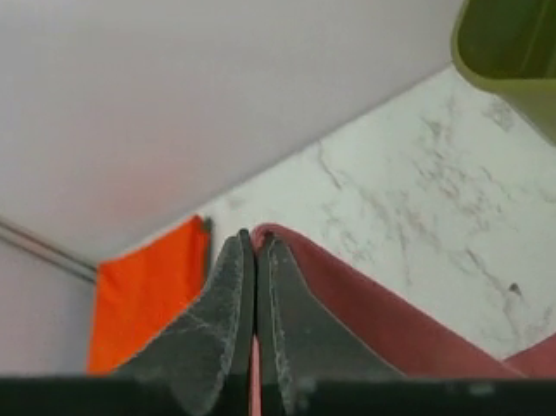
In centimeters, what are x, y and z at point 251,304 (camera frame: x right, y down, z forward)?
(-0.4, 1.5, 10.7)

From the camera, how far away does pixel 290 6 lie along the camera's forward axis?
2.515 feet

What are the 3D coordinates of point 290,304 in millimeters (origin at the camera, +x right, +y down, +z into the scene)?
(2, 15, 105)

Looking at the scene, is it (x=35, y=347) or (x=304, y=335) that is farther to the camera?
(x=35, y=347)

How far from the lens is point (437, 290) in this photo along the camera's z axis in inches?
27.93

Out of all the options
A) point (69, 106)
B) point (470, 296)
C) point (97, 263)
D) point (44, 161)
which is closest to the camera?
point (470, 296)

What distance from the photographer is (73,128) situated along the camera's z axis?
3.056 ft

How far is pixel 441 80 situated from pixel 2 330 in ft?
2.479

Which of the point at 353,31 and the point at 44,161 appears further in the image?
the point at 44,161

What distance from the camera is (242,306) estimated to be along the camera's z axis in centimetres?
10.5

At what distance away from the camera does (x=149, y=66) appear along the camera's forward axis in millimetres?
840

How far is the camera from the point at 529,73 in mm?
677

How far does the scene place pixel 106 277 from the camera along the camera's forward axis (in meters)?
1.101

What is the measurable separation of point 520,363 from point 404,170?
0.278 meters

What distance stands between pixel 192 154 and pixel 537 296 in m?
0.525

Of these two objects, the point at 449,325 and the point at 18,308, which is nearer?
the point at 449,325

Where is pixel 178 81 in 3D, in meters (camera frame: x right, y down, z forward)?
(-0.128, -0.163, 0.861)

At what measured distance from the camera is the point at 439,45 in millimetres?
819

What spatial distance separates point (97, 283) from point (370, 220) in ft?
1.969

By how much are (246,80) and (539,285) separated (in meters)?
0.432

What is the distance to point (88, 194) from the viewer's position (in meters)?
1.052

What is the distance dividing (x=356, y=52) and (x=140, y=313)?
48.4 cm

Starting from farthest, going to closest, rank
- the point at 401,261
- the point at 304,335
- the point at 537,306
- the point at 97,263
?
1. the point at 97,263
2. the point at 401,261
3. the point at 537,306
4. the point at 304,335
